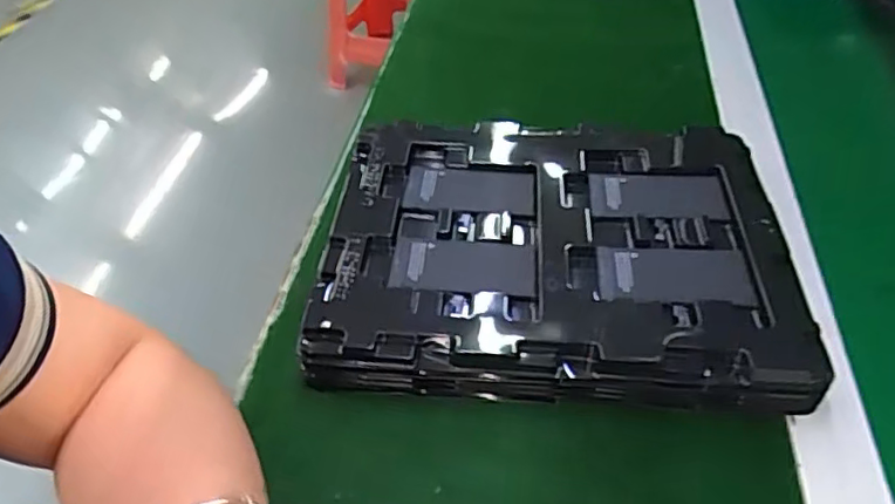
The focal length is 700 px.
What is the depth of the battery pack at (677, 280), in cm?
41.0
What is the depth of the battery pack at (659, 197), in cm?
46.4
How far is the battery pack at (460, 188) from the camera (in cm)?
47.4
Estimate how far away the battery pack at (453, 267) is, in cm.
42.0
